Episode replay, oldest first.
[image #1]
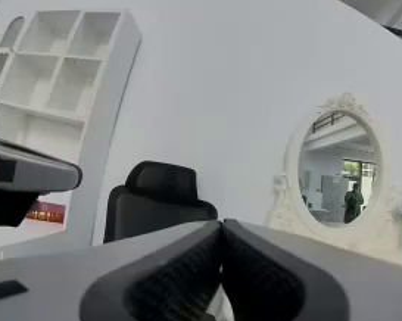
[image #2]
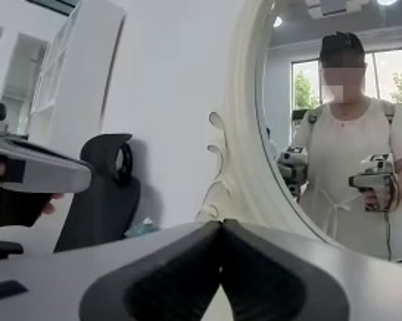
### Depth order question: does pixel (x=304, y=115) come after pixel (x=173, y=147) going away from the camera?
no

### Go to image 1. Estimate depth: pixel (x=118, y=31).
around 101.9 cm

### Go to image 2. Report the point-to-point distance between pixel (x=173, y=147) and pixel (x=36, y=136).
around 133.2 cm

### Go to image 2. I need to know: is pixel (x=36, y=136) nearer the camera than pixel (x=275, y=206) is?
no

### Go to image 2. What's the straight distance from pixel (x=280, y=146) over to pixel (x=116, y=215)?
around 53.8 cm

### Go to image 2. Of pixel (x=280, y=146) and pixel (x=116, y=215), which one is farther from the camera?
pixel (x=116, y=215)

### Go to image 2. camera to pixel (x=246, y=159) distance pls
around 35.1 cm

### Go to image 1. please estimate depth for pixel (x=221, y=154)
around 113.3 cm

